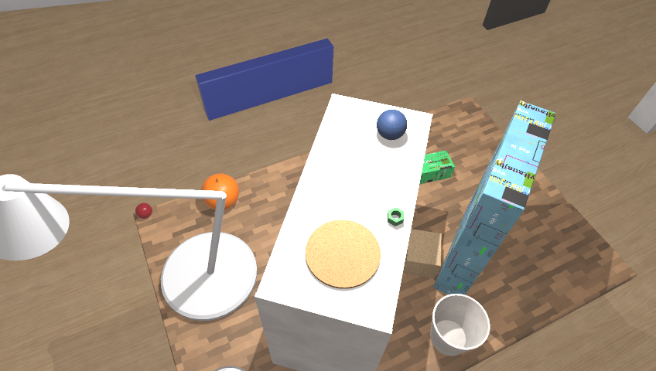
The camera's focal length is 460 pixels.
Query: whats closer to the camera the spot at pixel [154, 124] or the box near [423, 253]
Result: the box near [423, 253]
Query: hey which is further back, the spot at pixel [231, 259] or the nut near [397, 212]
Result: the spot at pixel [231, 259]
Query: Tell which is farther away: the coaster near [343, 253] or the ball near [143, 210].
Result: the ball
Query: Checking: how far is the spot at pixel [242, 246] from my camera right now?
Result: 84 centimeters
Query: What distance separates the spot at pixel [441, 110] from the camera?
Result: 108 centimeters
Query: Pick the nearer of the spot at pixel [237, 293] and the spot at pixel [542, 141].
Result: the spot at pixel [542, 141]
